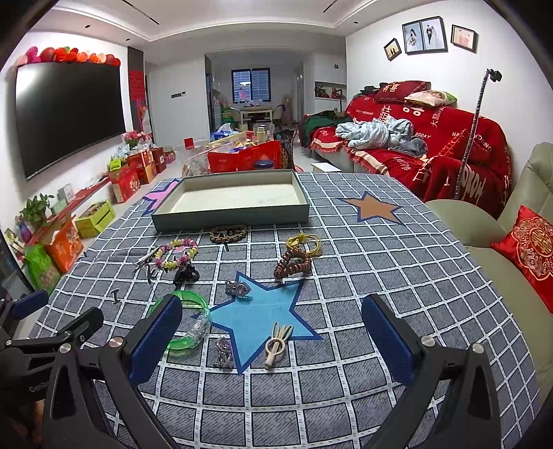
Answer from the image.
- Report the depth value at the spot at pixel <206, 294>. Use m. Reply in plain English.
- Measured from the camera, the spot at pixel <206, 294> is 0.248 m away.
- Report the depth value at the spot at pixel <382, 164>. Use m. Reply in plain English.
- Measured from the camera, the spot at pixel <382, 164> is 1.179 m away.
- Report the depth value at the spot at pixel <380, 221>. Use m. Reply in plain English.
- Measured from the camera, the spot at pixel <380, 221> is 0.376 m away.
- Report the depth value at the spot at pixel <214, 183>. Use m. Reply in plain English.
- Measured from the camera, the spot at pixel <214, 183> is 0.529 m away.
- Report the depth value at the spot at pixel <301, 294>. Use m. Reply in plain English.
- Measured from the camera, the spot at pixel <301, 294> is 0.245 m away.
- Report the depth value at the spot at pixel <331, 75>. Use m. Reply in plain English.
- Measured from the camera, the spot at pixel <331, 75> is 3.580 m away.
